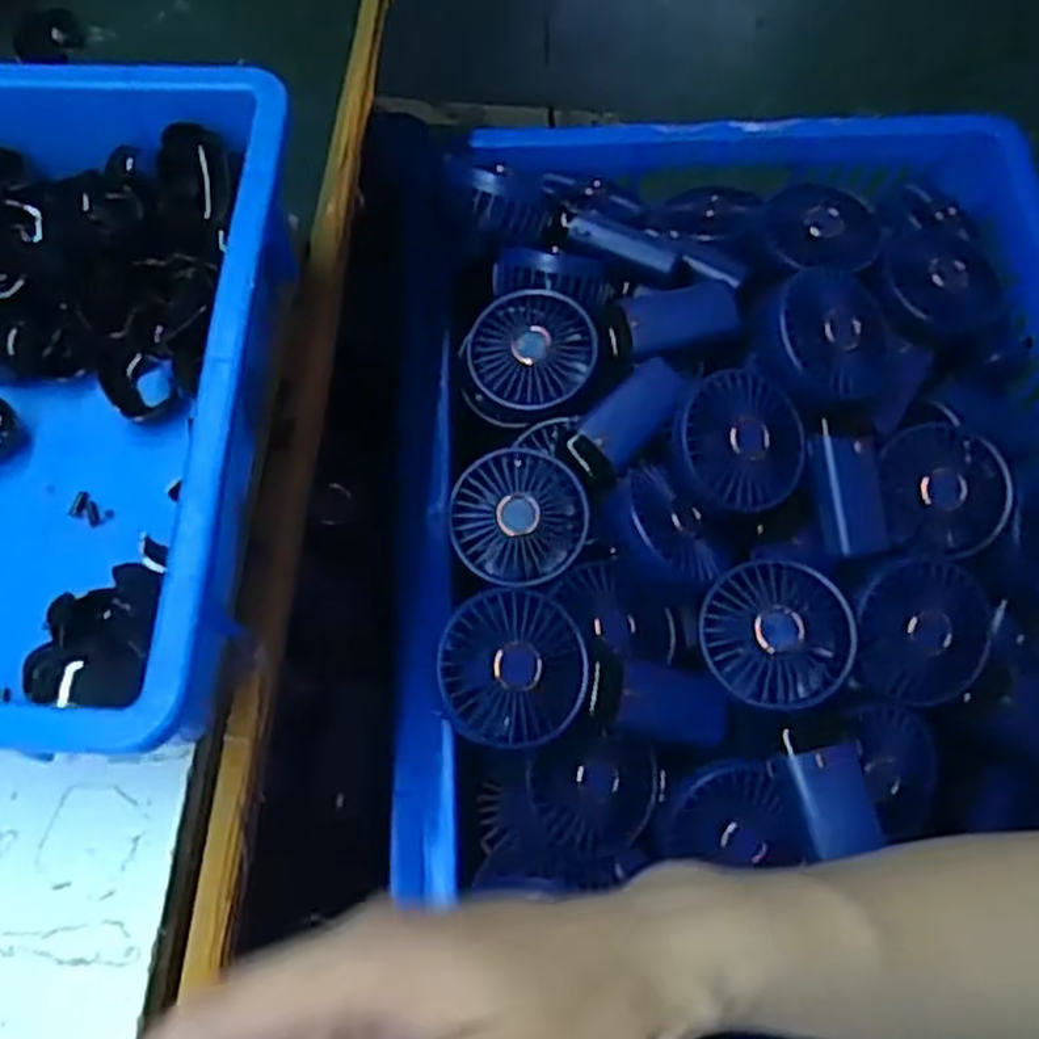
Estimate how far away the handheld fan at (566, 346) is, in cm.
65.9
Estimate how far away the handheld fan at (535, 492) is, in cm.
60.1
